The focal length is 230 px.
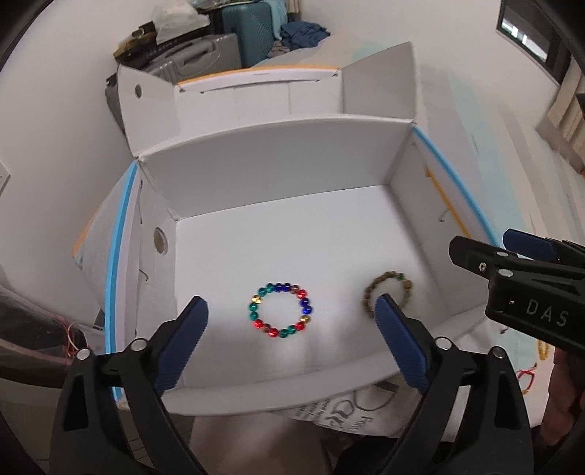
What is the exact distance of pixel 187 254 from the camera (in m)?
0.269

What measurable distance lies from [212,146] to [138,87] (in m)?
0.149

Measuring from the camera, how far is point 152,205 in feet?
0.737

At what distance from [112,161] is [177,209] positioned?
2.038ft

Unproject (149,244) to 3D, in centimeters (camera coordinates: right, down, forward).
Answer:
(-15.0, 0.5, 20.4)

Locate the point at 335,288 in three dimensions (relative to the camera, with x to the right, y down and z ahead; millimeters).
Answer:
(50, 55, 249)

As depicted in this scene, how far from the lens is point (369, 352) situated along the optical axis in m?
0.214

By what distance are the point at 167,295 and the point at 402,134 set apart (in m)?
0.349

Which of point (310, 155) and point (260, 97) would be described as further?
point (260, 97)

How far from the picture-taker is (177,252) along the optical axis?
0.885 feet

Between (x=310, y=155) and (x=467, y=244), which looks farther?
(x=310, y=155)

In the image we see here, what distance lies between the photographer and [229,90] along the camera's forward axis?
1.160 ft

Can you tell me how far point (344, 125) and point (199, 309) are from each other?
231mm

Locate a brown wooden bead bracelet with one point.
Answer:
[369, 293]

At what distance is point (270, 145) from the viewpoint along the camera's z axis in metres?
0.230

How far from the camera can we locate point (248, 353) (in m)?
0.214

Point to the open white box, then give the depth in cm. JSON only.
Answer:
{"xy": [278, 171], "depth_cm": 26.5}

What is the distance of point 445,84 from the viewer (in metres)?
0.613

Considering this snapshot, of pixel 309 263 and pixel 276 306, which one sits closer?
pixel 276 306
